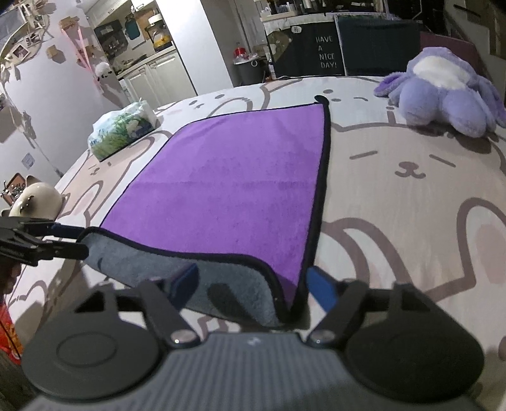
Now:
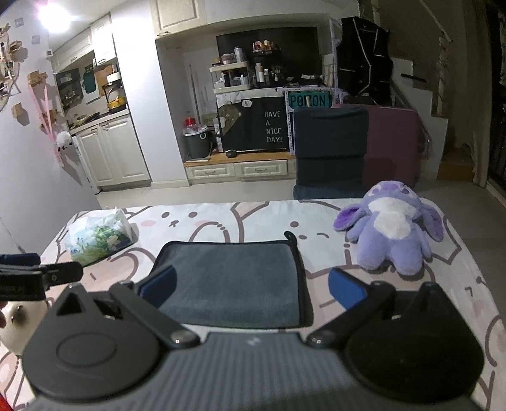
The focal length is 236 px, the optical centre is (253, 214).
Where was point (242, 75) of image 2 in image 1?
[288, 2]
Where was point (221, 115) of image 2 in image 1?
[271, 42]
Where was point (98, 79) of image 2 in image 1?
[141, 24]
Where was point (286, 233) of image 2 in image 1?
[317, 97]
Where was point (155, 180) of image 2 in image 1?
hidden
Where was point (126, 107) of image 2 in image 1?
[172, 44]
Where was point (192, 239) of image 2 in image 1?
[213, 113]
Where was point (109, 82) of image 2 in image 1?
[151, 23]
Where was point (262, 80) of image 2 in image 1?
[309, 6]
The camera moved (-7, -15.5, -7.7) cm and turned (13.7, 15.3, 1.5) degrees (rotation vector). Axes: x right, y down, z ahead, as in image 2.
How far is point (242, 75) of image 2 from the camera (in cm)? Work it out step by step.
Same point in image 1: (288, 2)
Lens distortion: too large to triangulate
Depth ≈ 178.2 cm
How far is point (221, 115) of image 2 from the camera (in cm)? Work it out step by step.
Same point in image 1: (271, 42)
Lens distortion: too large to triangulate
Depth ≈ 199.5 cm
